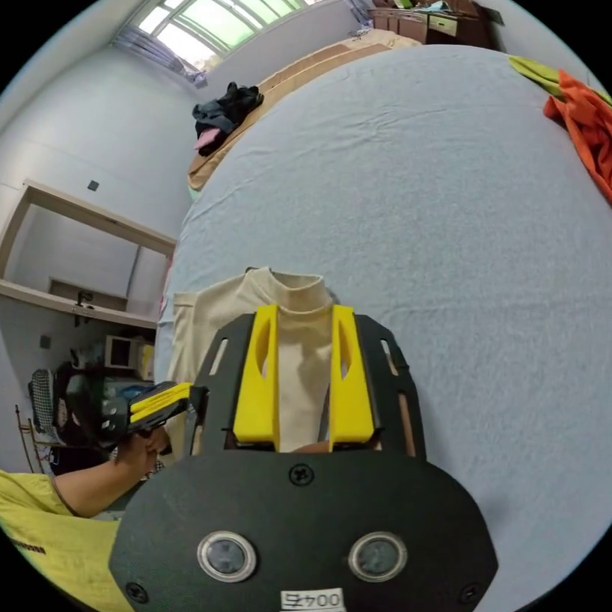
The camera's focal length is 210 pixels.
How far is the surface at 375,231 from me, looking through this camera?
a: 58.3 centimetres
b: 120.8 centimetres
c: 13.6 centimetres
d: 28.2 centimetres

d

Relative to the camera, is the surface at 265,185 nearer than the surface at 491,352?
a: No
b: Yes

a

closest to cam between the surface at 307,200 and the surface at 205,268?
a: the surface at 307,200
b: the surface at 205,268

a

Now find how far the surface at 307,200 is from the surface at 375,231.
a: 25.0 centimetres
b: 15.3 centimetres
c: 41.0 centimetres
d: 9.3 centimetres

b

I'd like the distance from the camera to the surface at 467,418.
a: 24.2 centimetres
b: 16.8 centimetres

b

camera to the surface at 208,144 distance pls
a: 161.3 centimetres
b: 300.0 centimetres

a

